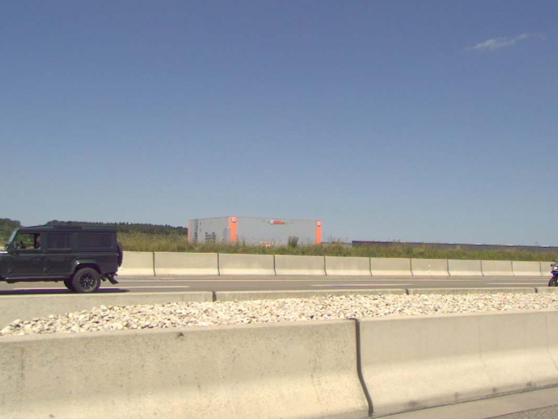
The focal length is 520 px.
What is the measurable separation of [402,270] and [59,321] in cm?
3059

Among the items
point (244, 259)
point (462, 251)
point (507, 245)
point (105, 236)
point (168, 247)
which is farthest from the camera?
point (507, 245)

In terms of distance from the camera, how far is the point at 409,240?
130ft

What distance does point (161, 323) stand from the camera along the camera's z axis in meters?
4.76

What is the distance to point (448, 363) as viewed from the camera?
553cm

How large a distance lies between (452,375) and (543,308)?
1911 mm

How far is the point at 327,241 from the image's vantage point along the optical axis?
36047 mm

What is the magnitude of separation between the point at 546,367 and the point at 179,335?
4702 mm

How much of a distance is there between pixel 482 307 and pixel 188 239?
2456 cm

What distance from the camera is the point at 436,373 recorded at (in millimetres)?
5352

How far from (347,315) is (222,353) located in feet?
6.33

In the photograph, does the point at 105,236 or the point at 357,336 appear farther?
the point at 105,236

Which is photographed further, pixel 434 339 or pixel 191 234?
pixel 191 234

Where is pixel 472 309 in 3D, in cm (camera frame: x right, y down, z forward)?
(230, 115, 629)

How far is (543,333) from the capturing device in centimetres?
655

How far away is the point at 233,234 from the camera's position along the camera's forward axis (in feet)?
107

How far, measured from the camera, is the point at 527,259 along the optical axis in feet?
136

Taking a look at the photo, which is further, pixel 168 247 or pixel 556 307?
pixel 168 247

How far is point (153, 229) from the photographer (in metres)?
16.4

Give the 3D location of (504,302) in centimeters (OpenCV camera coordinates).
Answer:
(323, 129, 757)

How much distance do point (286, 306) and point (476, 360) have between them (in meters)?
2.18

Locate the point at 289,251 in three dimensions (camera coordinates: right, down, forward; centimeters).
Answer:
(58, 230, 2940)

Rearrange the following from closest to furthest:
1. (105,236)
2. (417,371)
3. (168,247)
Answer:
(417,371)
(105,236)
(168,247)
